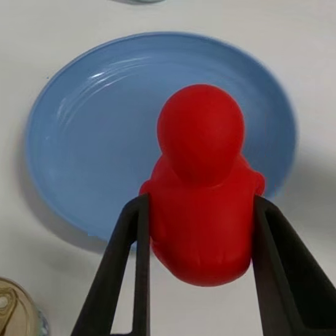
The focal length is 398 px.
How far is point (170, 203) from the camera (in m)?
0.11
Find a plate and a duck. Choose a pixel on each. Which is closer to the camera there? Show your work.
Plate: at (93, 122), depth ≈ 32.3 cm
Duck: at (201, 185), depth ≈ 10.9 cm
Depths: 10.9 < 32.3
Closer to the camera: duck
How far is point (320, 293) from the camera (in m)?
0.08
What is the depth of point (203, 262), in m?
0.11
